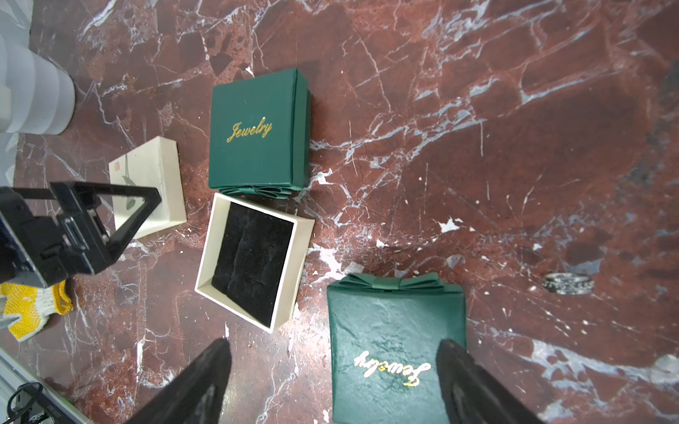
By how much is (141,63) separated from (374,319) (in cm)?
39.2

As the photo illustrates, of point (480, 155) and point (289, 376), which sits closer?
point (480, 155)

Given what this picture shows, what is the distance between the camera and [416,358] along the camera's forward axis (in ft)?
0.463

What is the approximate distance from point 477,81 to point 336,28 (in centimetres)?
12.4

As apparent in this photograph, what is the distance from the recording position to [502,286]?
0.159 meters

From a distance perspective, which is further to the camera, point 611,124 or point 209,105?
point 209,105

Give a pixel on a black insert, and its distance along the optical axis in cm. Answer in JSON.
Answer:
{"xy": [253, 264], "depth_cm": 20.5}

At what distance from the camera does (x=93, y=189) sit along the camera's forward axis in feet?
0.602

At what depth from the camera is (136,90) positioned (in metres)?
0.306

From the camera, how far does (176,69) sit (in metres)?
0.281

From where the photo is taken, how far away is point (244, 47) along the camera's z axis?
0.245 m

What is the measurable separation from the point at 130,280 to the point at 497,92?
418 millimetres

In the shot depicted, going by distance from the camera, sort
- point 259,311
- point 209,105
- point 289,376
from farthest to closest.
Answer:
point 209,105
point 289,376
point 259,311

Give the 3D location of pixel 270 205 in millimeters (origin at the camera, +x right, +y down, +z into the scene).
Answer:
(-57, -6, 229)

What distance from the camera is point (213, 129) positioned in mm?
210

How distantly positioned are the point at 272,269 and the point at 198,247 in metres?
0.116

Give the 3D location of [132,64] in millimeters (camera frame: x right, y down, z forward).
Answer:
(-258, -180, 311)

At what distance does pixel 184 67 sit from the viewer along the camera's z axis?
276 millimetres
